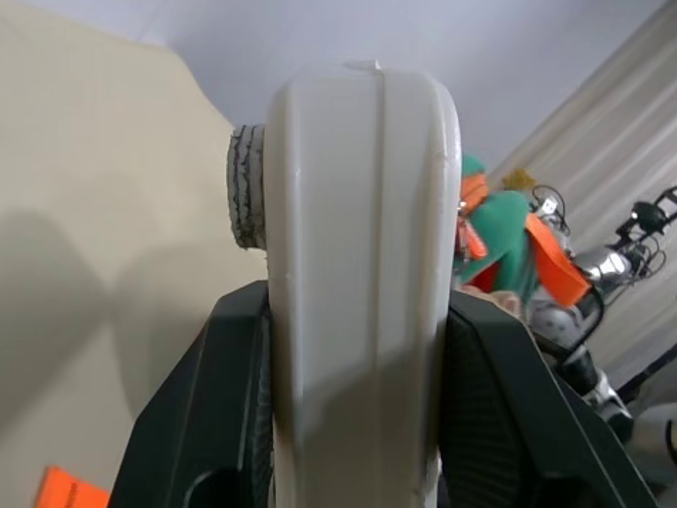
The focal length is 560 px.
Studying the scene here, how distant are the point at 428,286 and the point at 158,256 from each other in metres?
0.30

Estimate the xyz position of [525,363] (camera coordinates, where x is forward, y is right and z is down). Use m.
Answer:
(0.071, 0.023, 0.014)

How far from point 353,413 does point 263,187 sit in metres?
0.04

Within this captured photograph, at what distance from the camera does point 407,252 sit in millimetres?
79

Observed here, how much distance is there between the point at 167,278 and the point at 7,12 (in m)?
0.26

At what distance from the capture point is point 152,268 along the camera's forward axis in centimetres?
34.4

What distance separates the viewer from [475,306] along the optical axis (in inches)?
3.42

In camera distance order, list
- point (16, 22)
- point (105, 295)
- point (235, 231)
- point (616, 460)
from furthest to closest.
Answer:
point (16, 22) > point (105, 295) > point (235, 231) > point (616, 460)

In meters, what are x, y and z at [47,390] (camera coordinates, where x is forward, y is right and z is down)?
(0.237, -0.127, 0.060)

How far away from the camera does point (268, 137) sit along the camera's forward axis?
8.1cm

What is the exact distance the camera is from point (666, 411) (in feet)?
1.80

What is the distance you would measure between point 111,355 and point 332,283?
0.761ft

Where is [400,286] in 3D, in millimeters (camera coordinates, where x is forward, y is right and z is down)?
(79, 9, 5)

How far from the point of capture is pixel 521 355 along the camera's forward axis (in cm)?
7.2

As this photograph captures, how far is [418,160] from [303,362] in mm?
33

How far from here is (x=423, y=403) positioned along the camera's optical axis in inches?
3.27

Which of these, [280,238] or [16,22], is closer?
[280,238]

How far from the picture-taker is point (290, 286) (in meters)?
0.08

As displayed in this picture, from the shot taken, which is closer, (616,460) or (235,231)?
(616,460)

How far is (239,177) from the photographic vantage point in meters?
0.09

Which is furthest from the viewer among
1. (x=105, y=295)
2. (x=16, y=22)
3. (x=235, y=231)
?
(x=16, y=22)
